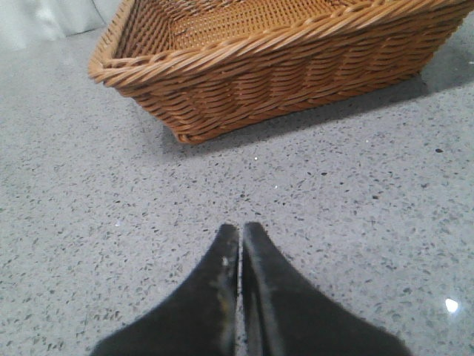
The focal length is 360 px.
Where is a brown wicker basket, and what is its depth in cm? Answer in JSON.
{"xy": [274, 60], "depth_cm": 19.2}
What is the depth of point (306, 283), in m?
0.077
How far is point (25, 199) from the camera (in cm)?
23.4
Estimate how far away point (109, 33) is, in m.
0.258
